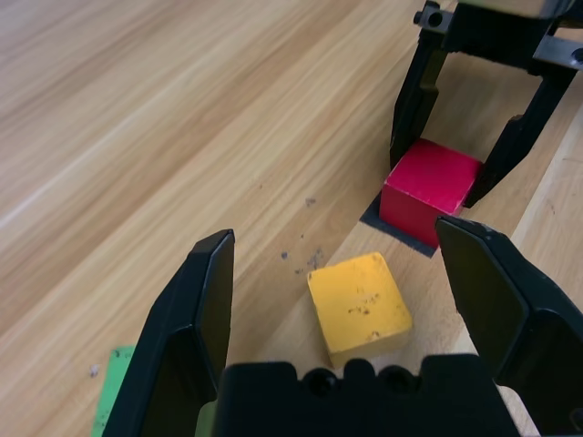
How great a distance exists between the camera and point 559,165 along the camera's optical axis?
23.1 cm

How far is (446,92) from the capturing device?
28.1 cm

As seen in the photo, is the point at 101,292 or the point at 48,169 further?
the point at 48,169

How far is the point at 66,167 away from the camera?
0.292 meters

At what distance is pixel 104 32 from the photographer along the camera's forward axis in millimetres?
384

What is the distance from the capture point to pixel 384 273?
17.0cm

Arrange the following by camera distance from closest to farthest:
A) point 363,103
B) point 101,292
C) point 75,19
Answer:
point 101,292 < point 363,103 < point 75,19

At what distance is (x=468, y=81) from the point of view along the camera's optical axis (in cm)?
28.3

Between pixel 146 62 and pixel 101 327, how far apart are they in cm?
26.2

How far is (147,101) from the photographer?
0.325m

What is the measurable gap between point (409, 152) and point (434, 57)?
0.052 m

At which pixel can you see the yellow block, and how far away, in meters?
(358, 308), 0.162 meters

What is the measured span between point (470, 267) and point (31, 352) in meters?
0.240

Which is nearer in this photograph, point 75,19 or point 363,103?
point 363,103

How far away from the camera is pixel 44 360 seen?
20.7 cm

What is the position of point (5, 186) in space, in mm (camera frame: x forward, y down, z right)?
(287, -28, -230)

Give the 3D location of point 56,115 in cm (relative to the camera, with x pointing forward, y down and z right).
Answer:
(32.6, -9.7, -21.5)

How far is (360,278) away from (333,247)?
0.055m

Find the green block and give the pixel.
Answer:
(110,406)
